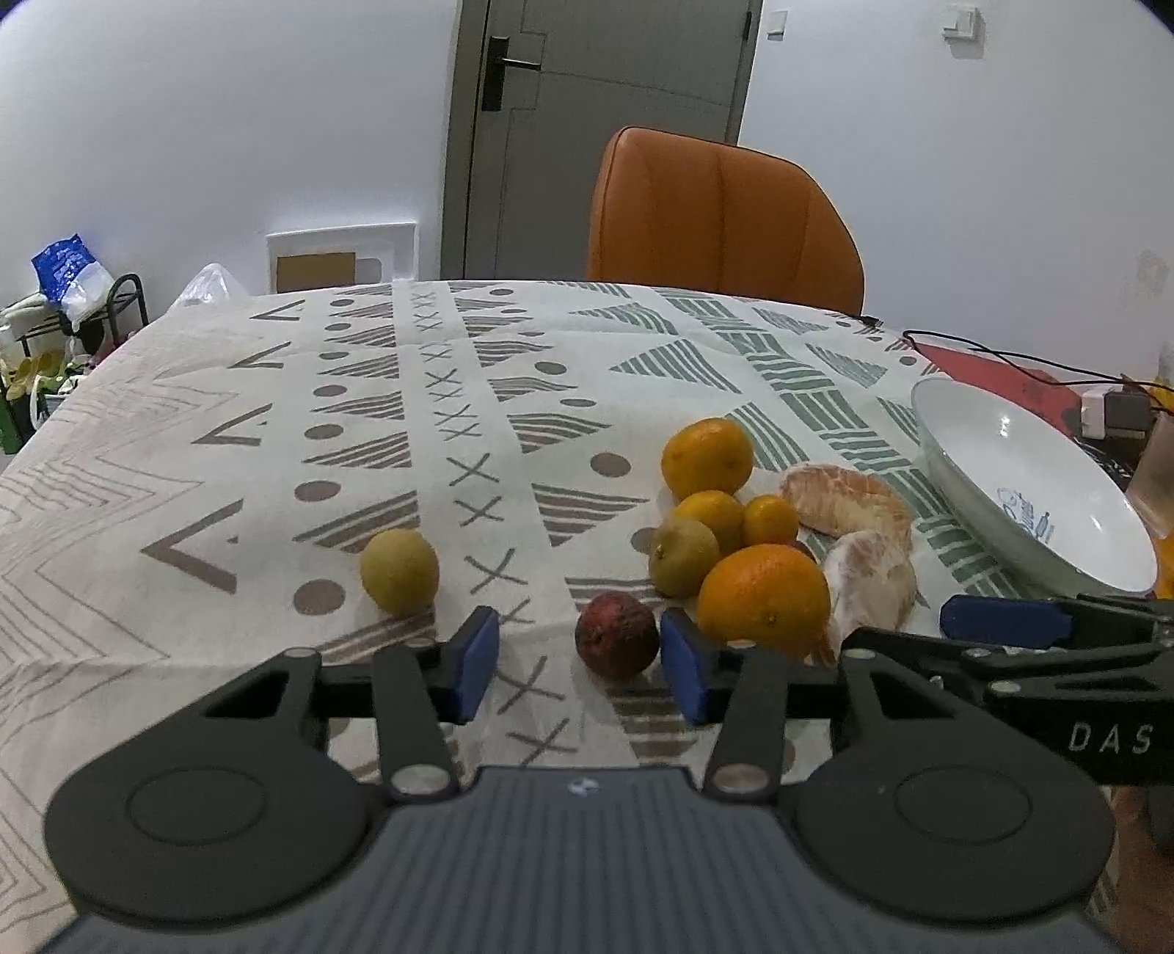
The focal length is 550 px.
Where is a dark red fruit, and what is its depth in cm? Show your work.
Pixel: (616, 635)
Opposite edges: (581, 612), (652, 662)
Size in pixels = √((652 − 581)² + (662 − 612)²) = 87 px
True size ≈ 2.6 cm
Distance = focal length × true size / size in pixels = 550 × 2.6 / 87 = 16.4 cm
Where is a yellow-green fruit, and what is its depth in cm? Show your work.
Pixel: (682, 555)
Opposite edges: (656, 591), (702, 523)
Size in pixels = √((702 − 656)² + (591 − 523)²) = 82 px
True size ≈ 2.8 cm
Distance = focal length × true size / size in pixels = 550 × 2.8 / 82 = 18.8 cm
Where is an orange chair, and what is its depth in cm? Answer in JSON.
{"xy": [723, 219], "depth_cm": 70.9}
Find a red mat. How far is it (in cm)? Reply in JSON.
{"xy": [990, 374], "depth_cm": 50.7}
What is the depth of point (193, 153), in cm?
102.9
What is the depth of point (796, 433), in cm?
28.9
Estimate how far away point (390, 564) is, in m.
0.159
